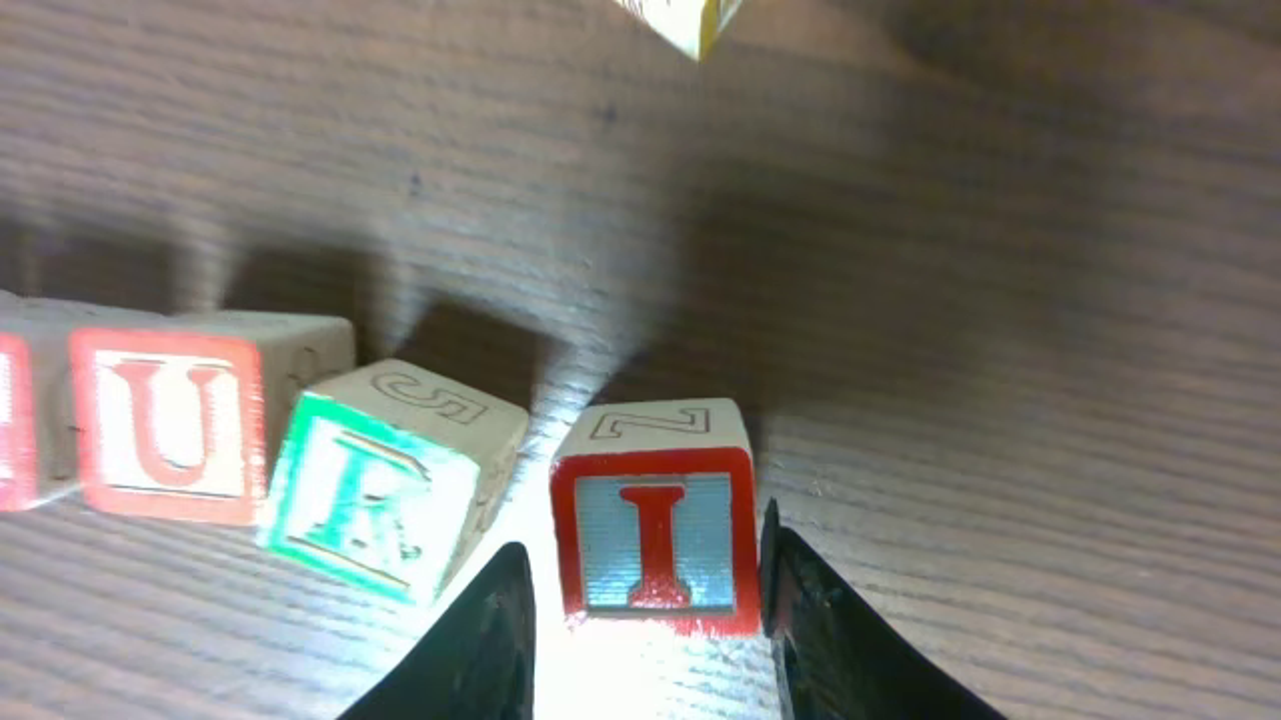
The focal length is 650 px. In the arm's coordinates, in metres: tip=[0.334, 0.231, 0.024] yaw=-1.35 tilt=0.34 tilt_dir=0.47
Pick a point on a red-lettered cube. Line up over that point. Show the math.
Red-lettered cube: at (189, 383)
Where the gripper would land: (632, 595)
Error right in the image: about -0.069 m
Error up in the image: about 0.030 m
Image right, in the arm's axes = (cos(yaw), sin(yaw)) = (cos(-1.35), sin(-1.35)) = (0.219, -0.976)
Image up, in the arm's axes = (-sin(yaw), cos(yaw)) = (0.976, 0.219)
Move = error right * image right + error up * image up = -0.069 * (0.219, -0.976) + 0.030 * (0.976, 0.219) = (0.014, 0.074) m
Goal = tip + move = (0.334, 0.231) + (0.014, 0.074) = (0.348, 0.305) m
Length of the move = sqrt(0.014^2 + 0.074^2) = 0.075 m
Lined up to begin with (within 0.02 m)? 0.075 >= 0.02, so no
